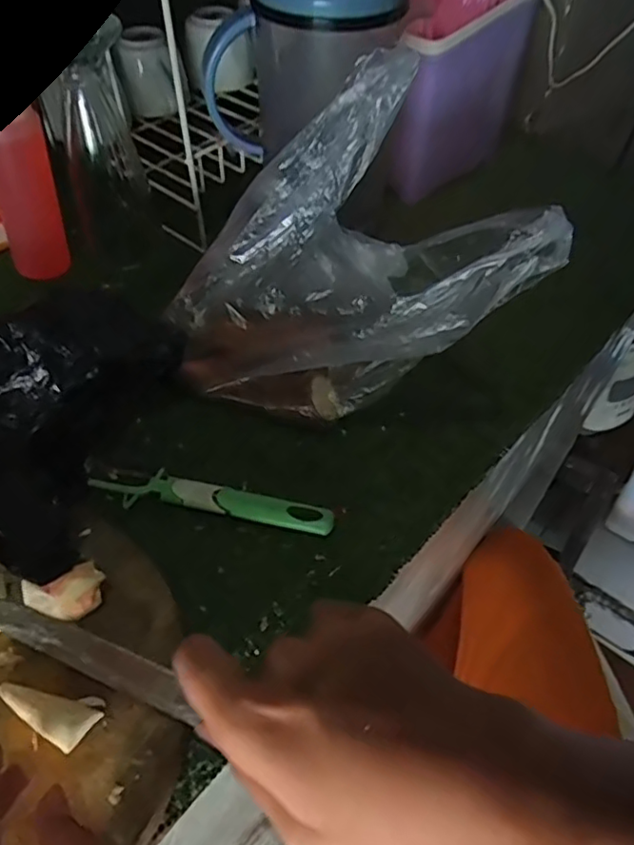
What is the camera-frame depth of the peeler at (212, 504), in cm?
39.2
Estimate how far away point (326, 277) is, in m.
0.336
